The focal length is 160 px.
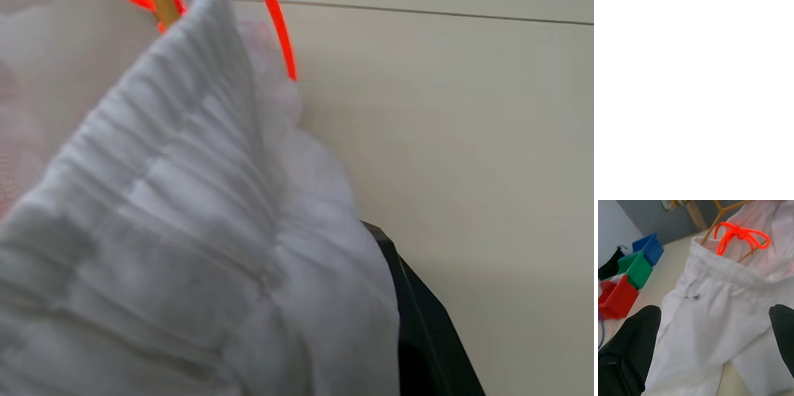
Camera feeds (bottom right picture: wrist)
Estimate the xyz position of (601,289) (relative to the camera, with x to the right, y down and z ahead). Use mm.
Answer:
(-350, -31, 605)

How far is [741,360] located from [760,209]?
208 millimetres

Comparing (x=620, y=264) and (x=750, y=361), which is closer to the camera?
(x=750, y=361)

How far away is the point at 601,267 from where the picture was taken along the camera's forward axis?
2.120 feet

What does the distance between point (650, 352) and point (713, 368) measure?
15.5 cm

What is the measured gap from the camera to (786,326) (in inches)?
3.08

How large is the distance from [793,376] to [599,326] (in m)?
0.59

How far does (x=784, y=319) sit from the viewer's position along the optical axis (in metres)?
0.08

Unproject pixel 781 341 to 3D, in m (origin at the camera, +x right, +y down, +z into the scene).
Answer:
(0.045, 0.023, 0.082)

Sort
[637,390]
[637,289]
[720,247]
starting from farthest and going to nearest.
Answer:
[637,289] → [720,247] → [637,390]

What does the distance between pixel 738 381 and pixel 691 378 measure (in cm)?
6.3

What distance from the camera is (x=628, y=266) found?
672 mm

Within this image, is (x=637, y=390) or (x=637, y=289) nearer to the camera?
(x=637, y=390)

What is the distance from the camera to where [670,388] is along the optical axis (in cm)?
22.3

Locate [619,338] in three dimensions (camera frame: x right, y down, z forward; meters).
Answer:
(-0.031, 0.016, 0.065)

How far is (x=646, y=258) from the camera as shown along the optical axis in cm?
63.4

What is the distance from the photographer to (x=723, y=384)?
19.4 centimetres

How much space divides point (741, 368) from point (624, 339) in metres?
0.17

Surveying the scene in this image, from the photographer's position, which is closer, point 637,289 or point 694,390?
point 694,390

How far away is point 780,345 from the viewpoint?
0.08 meters

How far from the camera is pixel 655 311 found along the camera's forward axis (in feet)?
0.31

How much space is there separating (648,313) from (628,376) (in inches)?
1.29

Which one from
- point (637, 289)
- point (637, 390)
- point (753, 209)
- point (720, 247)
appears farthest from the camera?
point (637, 289)
